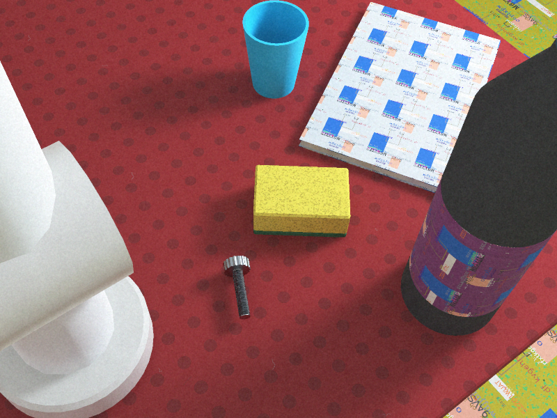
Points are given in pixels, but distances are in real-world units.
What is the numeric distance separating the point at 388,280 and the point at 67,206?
0.320 meters

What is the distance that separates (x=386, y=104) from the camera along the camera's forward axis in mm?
712

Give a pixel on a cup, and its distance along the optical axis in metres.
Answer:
(274,58), 0.666 metres

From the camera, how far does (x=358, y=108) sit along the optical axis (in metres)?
0.708

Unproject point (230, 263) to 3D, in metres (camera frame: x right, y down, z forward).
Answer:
(-0.043, 0.049, 0.587)

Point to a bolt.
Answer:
(238, 273)

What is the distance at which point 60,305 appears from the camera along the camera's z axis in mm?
410

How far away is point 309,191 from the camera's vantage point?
0.617 metres

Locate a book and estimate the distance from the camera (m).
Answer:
(400,95), 0.720 m

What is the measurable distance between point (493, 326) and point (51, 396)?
1.232 feet

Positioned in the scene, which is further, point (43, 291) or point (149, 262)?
point (149, 262)

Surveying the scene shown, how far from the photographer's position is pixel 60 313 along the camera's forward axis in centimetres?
42.4

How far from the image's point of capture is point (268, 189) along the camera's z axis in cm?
61.6

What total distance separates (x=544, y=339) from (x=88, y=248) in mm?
1109

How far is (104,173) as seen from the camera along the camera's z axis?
2.181 feet

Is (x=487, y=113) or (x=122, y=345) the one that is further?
(x=122, y=345)

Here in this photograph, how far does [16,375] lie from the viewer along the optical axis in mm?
513

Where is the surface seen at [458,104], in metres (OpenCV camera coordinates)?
(0.195, -0.113, 0.716)

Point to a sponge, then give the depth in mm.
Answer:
(301, 200), 610 mm

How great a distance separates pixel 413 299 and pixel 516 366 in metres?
0.785

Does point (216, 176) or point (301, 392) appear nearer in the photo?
point (301, 392)
